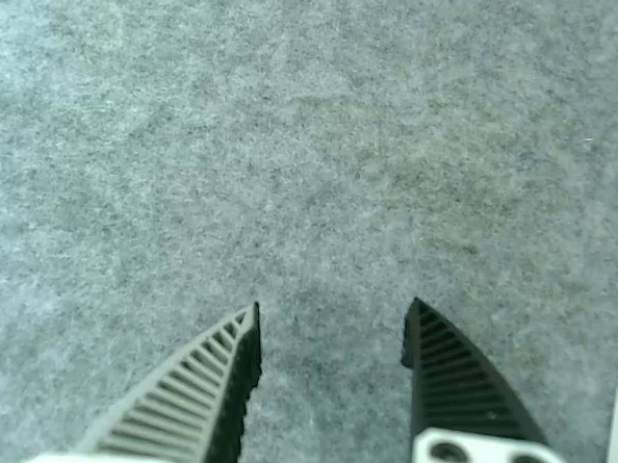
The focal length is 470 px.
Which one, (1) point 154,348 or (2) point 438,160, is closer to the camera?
(1) point 154,348

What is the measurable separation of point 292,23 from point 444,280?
0.417 ft

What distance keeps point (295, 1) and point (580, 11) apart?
134 mm

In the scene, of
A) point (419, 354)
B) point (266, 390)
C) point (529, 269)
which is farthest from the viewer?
point (529, 269)

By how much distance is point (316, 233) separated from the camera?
0.591 feet

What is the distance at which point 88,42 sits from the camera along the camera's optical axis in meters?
0.195

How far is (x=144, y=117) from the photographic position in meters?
0.188

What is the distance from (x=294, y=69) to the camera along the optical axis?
20.0 cm

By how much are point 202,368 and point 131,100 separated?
130 mm

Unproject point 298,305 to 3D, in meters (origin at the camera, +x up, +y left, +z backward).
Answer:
(-0.027, 0.004, -0.172)

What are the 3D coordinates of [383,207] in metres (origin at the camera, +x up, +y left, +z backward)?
(0.009, -0.029, -0.185)

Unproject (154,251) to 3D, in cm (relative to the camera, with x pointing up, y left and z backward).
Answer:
(-0.7, 5.7, -17.3)

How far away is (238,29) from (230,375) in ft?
0.517

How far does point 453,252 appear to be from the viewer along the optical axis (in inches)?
7.20

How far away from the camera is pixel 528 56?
0.696ft

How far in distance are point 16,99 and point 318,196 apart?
0.408ft

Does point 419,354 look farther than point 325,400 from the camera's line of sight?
No

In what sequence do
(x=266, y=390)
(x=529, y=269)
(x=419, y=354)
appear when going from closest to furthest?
1. (x=419, y=354)
2. (x=266, y=390)
3. (x=529, y=269)

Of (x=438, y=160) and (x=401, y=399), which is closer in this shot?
(x=401, y=399)

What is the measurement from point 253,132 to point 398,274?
0.081 m

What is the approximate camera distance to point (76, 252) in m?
0.171

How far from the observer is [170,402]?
91 mm

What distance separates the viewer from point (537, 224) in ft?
0.622
